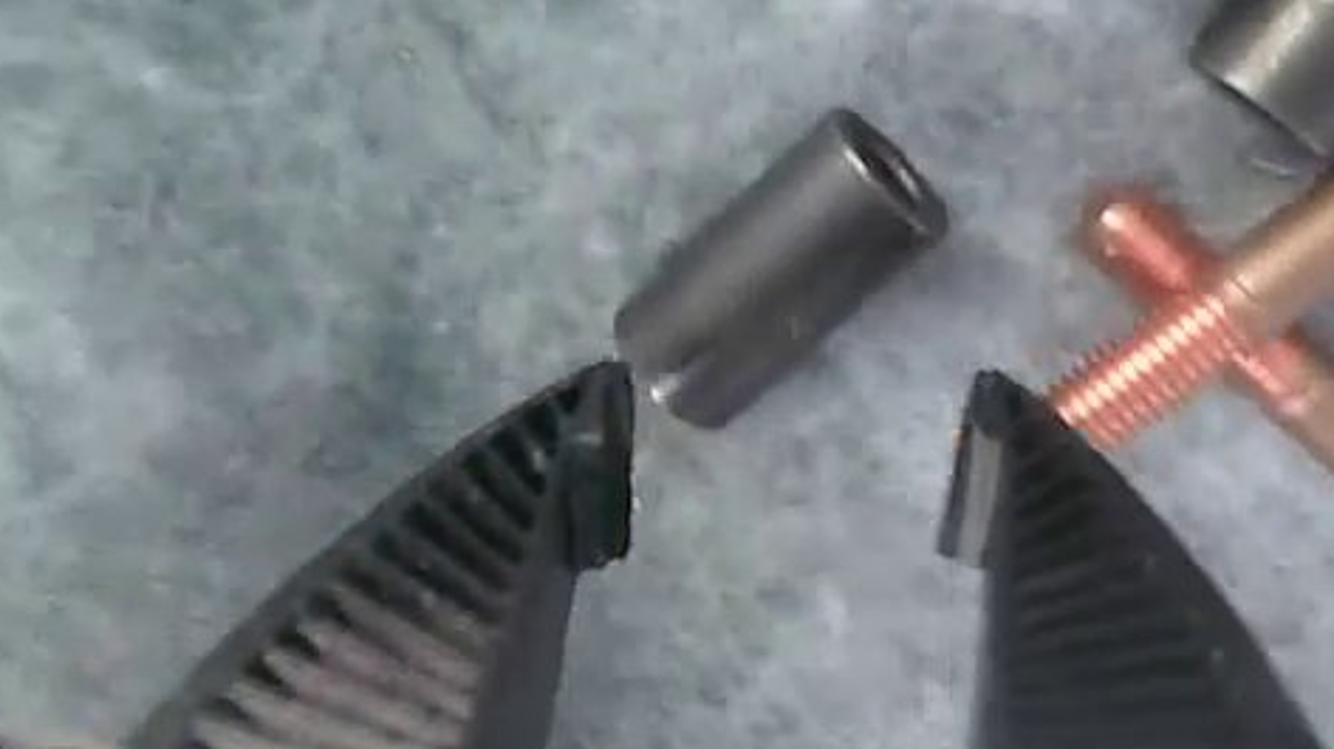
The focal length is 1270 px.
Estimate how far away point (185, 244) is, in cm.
14.8
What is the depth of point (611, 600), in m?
0.161
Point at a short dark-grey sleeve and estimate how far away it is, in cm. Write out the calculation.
Pixel: (787, 267)
Edges: (648, 383), (904, 157)
Apparent span = √((904 - 648)² + (383 - 157)²) = 341 px
True span ≈ 3.7 cm
Depth = focal length · true span / apparent span = 1270 · 3.7 / 341 = 13.8 cm
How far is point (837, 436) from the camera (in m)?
0.150
